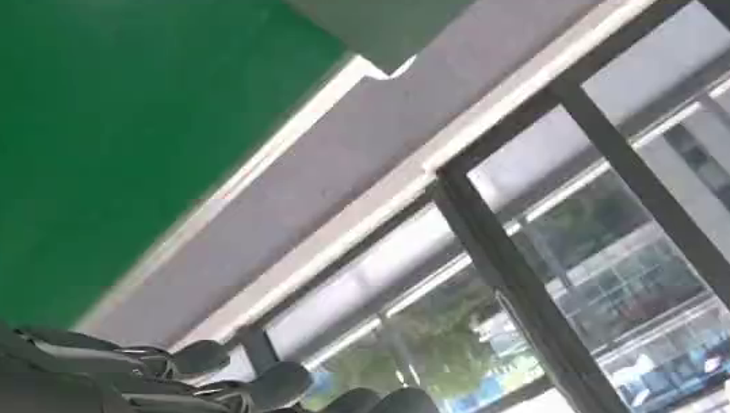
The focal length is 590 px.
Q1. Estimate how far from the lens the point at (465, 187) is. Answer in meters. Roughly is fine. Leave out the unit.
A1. 2.7

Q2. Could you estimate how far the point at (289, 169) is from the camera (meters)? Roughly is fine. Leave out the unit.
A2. 2.6

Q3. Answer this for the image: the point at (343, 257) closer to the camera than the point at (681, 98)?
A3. no

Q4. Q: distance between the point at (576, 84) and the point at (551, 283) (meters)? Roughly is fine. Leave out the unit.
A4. 0.8

